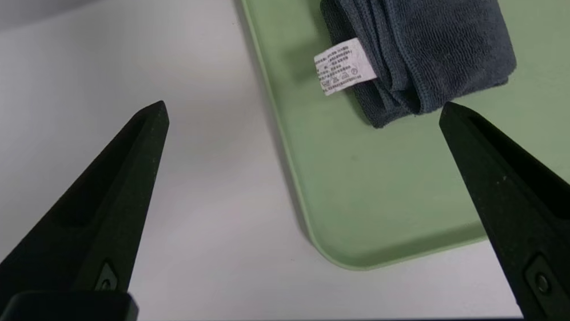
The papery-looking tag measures 3 cm across.
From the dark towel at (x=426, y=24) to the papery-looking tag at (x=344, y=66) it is 5 cm.
